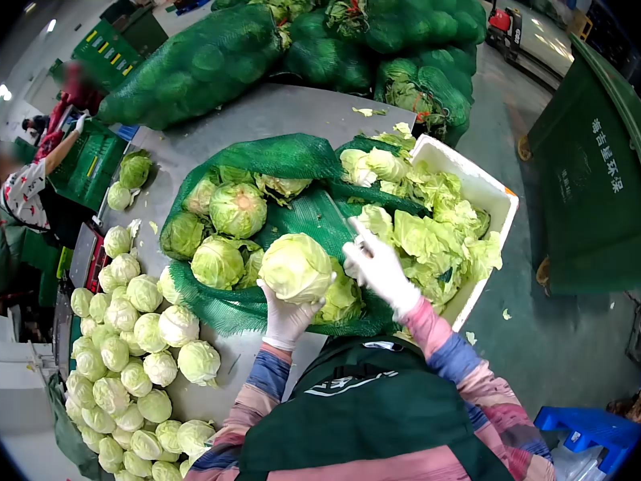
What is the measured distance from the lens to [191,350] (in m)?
0.54

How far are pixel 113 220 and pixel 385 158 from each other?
1.17m

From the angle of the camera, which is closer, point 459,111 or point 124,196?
point 459,111

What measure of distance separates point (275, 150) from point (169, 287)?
0.45 m

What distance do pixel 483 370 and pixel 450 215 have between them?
0.43m

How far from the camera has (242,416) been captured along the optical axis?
31.7cm

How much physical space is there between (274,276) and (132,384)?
0.64m

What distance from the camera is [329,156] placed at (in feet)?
1.85

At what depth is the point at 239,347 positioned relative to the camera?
635mm

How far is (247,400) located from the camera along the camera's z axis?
1.127ft

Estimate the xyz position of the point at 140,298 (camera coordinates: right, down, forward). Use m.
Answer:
(-0.555, 0.177, 0.594)

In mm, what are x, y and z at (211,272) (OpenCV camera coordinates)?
(-258, 75, 541)

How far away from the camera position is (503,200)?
0.72m

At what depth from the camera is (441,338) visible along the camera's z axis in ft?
1.06

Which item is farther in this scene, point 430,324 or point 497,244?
point 497,244

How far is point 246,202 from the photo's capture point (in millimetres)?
571

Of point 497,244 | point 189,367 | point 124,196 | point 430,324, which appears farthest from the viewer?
point 124,196

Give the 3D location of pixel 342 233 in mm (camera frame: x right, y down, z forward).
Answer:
(56, -19, 632)

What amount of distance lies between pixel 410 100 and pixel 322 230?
546 millimetres

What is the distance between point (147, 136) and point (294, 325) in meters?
1.19

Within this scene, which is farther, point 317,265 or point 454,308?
point 454,308

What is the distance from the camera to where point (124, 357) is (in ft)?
1.67

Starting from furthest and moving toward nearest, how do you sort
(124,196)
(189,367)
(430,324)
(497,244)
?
(124,196)
(497,244)
(189,367)
(430,324)
